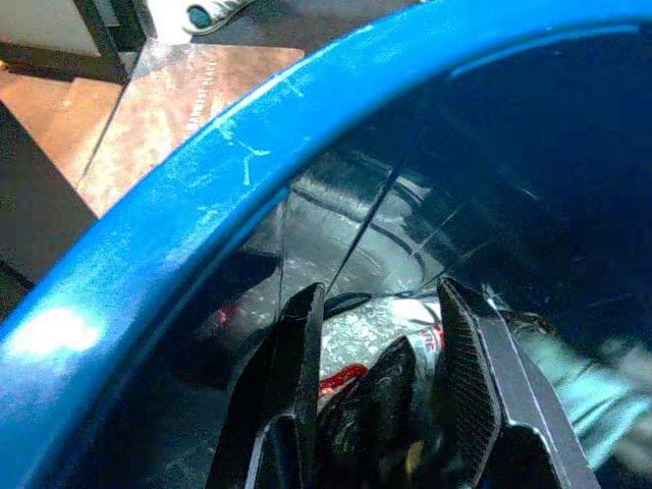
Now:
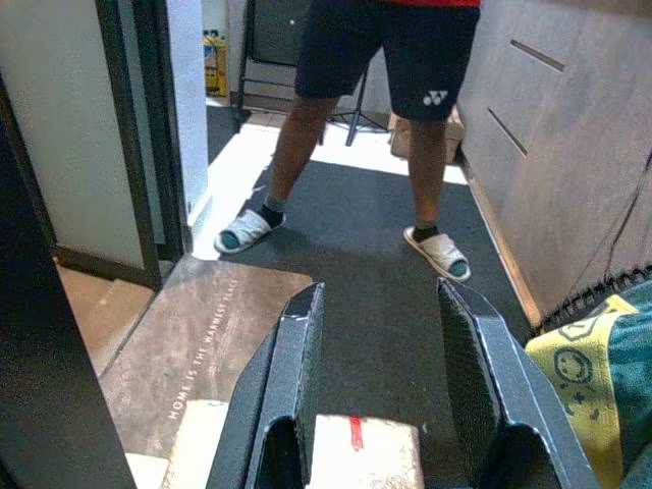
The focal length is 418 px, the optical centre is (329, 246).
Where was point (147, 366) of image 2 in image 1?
[129, 159]
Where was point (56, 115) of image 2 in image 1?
out of view
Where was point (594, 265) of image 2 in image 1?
out of view
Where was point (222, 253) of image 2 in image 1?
[193, 34]
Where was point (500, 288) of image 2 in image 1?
hidden
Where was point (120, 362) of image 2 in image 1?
[100, 159]
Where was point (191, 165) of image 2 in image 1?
out of view
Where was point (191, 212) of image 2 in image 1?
out of view
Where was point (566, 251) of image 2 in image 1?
out of view
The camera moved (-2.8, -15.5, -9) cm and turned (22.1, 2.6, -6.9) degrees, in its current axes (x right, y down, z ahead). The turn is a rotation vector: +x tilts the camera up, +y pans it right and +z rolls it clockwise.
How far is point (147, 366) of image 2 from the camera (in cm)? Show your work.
In image 1: (129, 159)
Lens distortion: small
With the camera's turn undone = (129, 159) rotated by (-22.1, -2.6, 6.9) degrees = (111, 297)
Parallax in y = 297 - 366 = -69 px
Pixels from centre = 297 - 246 = 51 px
Depth = (focal length · move down - pixels from centre · move ahead) / parallax = (418 · (-15.5) - 51 · (-9)) / (-69) = (-6479 - (-459)) / (-69) = -6020 / (-69) = 87.2 cm
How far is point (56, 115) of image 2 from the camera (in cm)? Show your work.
In image 1: out of view, so can't triangulate
Depth by eye ≈ 83.9 cm
